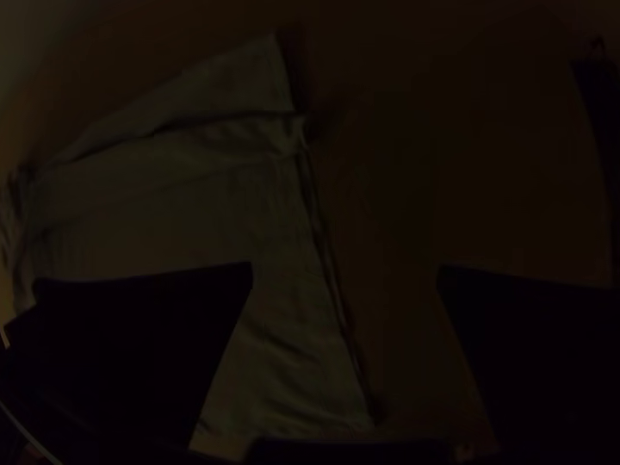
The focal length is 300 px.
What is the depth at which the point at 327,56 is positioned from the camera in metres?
0.227

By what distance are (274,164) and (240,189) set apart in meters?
0.036

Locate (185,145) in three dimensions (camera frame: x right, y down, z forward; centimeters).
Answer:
(-11.5, -7.4, 24.4)

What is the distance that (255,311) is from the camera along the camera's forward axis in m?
0.257

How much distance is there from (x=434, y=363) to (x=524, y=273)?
4.67 inches

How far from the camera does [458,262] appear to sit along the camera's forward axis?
0.748ft

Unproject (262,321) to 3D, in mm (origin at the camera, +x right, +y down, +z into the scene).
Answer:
(-44, 81, 257)

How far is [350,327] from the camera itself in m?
0.246

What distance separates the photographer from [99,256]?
27.8 centimetres

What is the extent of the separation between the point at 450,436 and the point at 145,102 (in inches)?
19.05

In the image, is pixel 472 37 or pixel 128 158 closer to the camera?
pixel 472 37

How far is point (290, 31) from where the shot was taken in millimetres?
229

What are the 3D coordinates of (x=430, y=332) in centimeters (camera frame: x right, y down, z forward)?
(10.3, 9.2, 23.6)

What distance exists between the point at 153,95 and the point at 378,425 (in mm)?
408

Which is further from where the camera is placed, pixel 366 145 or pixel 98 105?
pixel 98 105

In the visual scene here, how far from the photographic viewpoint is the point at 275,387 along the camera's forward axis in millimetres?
262

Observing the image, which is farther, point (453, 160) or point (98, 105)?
point (98, 105)

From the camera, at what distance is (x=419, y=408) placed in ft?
0.799

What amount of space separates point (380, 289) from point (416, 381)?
10.2 cm

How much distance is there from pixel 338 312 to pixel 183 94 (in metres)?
0.247

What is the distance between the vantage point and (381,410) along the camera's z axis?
0.249 metres
